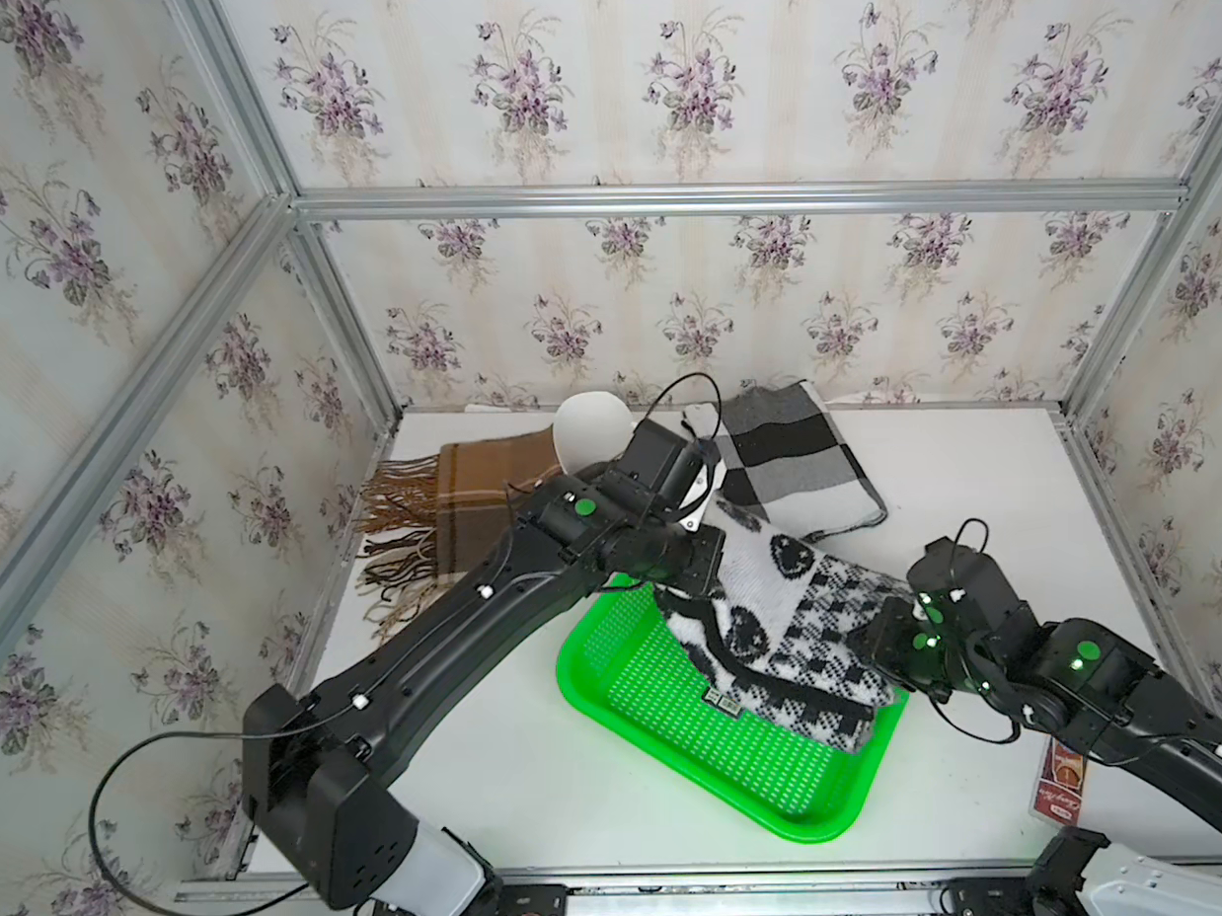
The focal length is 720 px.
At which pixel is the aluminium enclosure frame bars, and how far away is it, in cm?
(305, 204), 95.5 cm
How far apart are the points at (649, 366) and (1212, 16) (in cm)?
85.4
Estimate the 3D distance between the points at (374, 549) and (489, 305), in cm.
40.4
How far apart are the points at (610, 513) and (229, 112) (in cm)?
74.2
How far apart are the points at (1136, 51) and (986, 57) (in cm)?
17.8
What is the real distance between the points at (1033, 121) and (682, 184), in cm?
46.0
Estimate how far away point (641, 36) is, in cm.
84.8
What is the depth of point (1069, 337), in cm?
118.8
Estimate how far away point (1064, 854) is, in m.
0.674
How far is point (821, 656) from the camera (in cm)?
73.2
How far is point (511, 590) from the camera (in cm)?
48.5
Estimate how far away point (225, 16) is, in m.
0.802
